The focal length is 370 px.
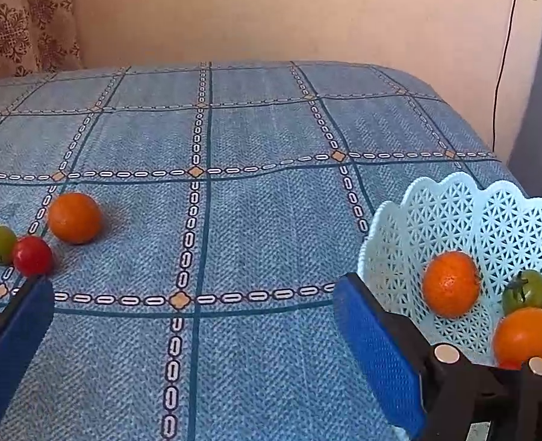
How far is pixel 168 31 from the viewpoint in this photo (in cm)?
100.4

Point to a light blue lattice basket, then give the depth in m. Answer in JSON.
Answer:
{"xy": [494, 215], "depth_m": 0.231}

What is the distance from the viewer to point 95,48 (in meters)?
1.011

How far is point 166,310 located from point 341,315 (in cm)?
13.2

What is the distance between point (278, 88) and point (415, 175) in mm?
213

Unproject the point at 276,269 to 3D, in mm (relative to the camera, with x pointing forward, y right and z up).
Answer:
(241, 4, -32)

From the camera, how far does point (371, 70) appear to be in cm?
50.2

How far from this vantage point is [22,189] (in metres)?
0.277

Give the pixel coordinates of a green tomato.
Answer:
(526, 291)

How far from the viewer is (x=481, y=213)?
231mm

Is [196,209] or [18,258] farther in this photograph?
[196,209]

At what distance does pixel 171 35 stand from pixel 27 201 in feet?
3.078

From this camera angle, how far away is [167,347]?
196mm

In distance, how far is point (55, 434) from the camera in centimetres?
14.5

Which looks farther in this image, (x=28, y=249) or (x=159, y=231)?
(x=159, y=231)

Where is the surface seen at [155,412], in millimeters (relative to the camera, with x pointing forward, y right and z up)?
(167, -54, -101)

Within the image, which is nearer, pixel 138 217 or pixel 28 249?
pixel 28 249

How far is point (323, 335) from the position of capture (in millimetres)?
207

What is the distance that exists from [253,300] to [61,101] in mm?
364
